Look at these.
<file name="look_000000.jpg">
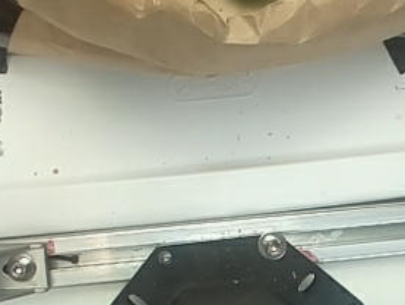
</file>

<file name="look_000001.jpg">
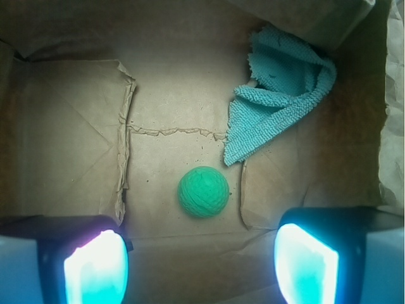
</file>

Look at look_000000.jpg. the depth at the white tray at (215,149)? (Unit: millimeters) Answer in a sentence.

It's roughly 271 millimeters from the lens.

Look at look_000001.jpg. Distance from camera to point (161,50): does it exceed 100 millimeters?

yes

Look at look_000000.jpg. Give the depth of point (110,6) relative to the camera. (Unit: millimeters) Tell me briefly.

Looks like 147 millimeters.

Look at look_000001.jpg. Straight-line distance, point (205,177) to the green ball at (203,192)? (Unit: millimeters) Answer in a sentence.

The distance is about 11 millimeters.

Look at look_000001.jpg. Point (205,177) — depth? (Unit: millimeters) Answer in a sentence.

The depth is 160 millimeters.

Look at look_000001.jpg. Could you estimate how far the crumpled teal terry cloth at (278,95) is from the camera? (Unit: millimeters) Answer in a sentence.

It's about 163 millimeters away.

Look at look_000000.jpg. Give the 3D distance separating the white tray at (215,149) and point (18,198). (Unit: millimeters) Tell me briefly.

115 millimeters

